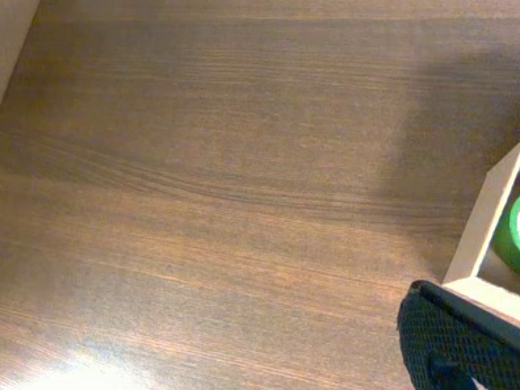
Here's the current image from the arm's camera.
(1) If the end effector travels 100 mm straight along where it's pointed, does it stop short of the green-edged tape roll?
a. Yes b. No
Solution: a
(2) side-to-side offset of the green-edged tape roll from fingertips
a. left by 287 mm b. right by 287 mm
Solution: b
